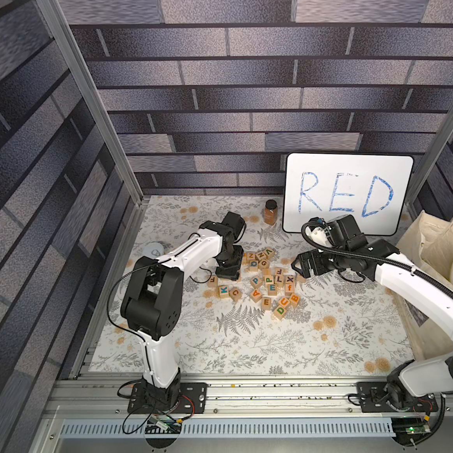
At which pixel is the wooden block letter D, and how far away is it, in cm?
(279, 312), 88.2 cm
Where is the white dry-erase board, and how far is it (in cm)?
(374, 188), 96.6 cm
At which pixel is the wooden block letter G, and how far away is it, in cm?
(235, 293), 92.1 cm
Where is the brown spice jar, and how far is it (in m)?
(271, 211), 1.079 m
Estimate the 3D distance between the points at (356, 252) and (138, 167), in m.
0.934
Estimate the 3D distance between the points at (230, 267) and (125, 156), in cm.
64.8
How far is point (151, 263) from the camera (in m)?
0.524
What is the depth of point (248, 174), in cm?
119.5
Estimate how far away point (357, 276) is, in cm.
99.2
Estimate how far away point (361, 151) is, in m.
1.115
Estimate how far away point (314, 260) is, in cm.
72.6
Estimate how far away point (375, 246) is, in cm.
59.7
